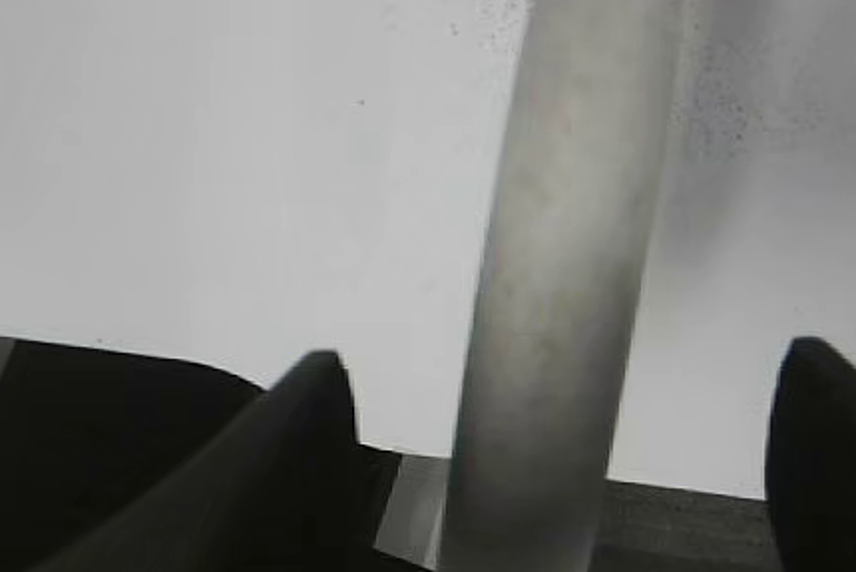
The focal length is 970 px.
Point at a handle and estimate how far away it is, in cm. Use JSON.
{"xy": [560, 178], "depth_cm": 9.7}
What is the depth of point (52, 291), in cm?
27.8
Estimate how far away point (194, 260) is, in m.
0.27
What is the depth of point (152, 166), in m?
0.26
